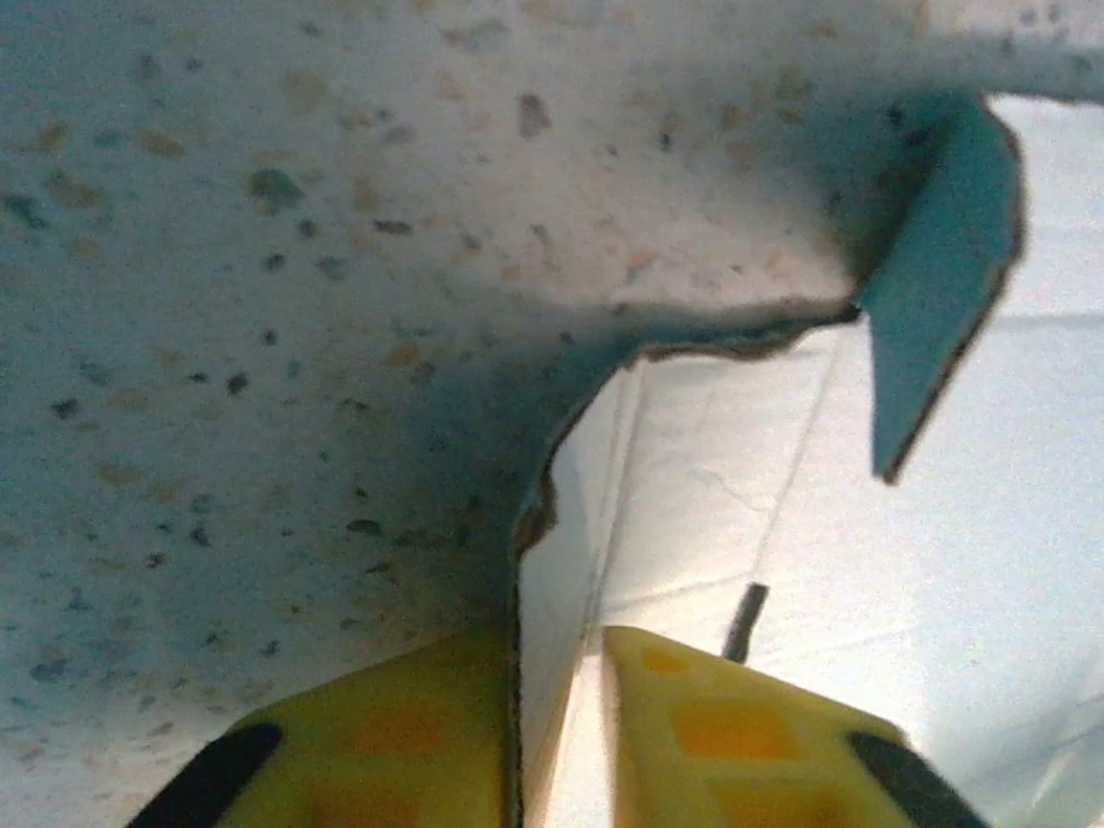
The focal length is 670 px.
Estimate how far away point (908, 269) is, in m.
0.077
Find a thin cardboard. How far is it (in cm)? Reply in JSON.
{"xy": [928, 297], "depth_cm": 7.3}
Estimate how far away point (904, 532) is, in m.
0.115
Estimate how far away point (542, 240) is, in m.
0.064
